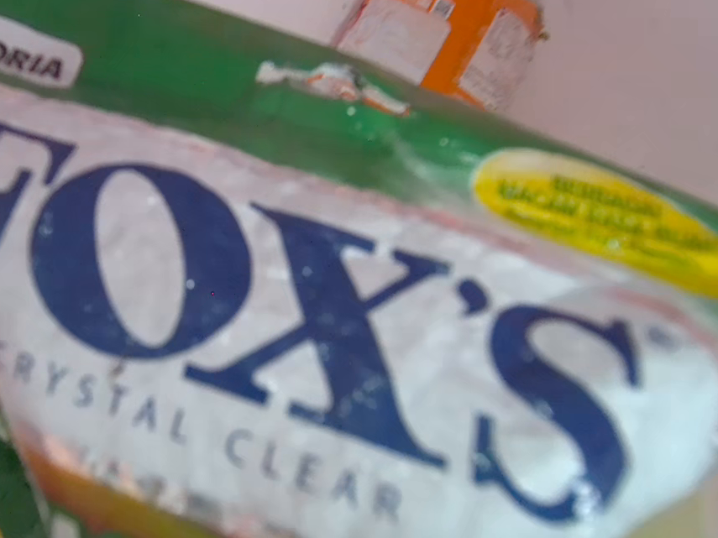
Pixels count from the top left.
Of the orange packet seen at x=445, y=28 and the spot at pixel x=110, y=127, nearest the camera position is the spot at pixel x=110, y=127.
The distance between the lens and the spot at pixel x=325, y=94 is 6.6 cm.
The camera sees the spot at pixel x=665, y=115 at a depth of 51.5 cm.
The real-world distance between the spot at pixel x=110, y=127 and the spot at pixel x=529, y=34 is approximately 41.4 cm.
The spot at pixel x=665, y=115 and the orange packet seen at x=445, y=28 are 20.8 cm apart.
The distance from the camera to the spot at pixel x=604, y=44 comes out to 50.1 cm.
